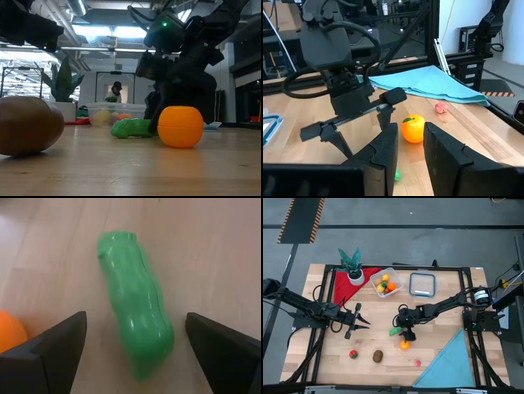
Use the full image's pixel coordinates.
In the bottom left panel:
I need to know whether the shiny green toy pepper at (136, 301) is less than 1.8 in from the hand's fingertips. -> yes
